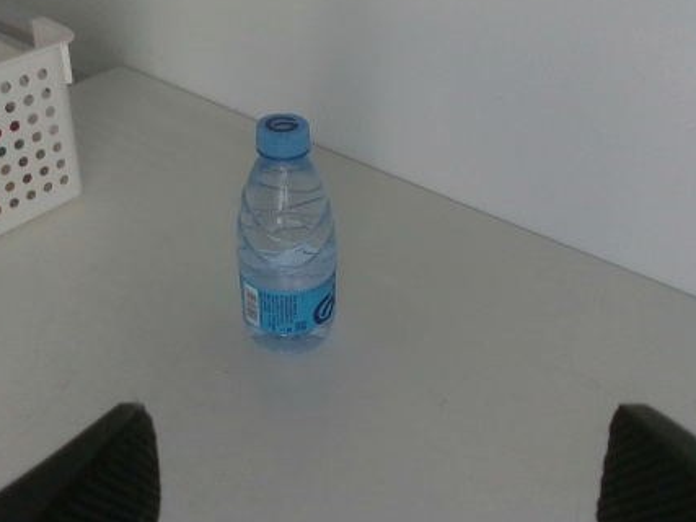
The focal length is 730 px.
sensor-to-pixel (281, 485) distance: 421 mm
dist pixel (251, 442) to pixel (449, 191): 312 mm
depth at pixel (251, 442): 443 mm
depth separation pixel (240, 516) to pixel (323, 157): 313 mm
distance from pixel (647, 74) to pixel (323, 157): 312 mm
pixel (647, 74) camera range: 505 mm
